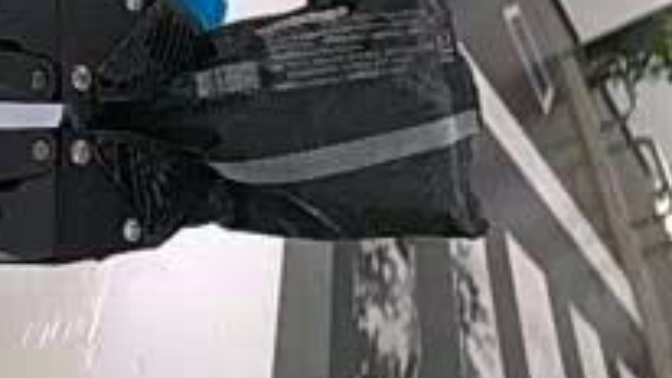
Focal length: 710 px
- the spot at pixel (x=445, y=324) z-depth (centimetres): 278
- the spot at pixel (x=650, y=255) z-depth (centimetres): 653
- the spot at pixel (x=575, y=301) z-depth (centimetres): 453
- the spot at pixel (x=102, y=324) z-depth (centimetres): 46
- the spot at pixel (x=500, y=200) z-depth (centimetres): 405
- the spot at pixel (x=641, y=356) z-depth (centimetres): 563
